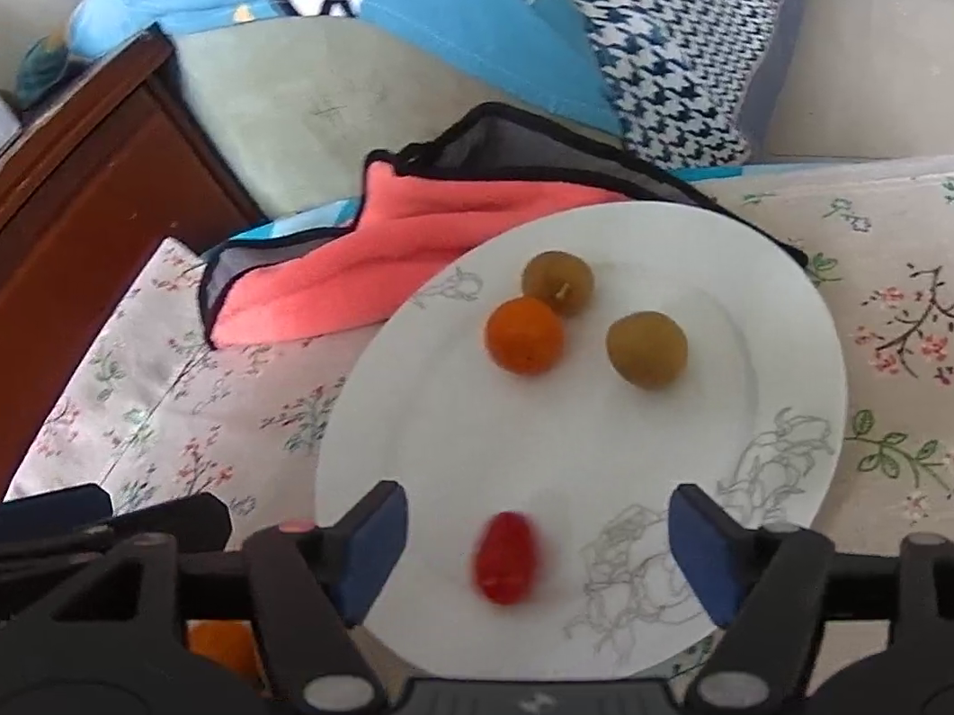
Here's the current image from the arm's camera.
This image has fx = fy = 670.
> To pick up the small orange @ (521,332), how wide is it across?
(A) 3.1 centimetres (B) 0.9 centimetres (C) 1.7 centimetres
(A)
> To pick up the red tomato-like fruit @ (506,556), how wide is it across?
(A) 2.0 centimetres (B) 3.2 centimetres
(A)
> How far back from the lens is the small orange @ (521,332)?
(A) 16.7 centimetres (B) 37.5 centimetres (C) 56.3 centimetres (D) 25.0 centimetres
(D)
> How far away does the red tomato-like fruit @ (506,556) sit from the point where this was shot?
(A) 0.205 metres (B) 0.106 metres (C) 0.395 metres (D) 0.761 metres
(A)
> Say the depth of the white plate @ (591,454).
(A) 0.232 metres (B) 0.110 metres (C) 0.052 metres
(A)
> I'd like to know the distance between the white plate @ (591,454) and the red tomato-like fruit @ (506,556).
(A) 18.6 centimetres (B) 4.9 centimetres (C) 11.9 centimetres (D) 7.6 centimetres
(B)
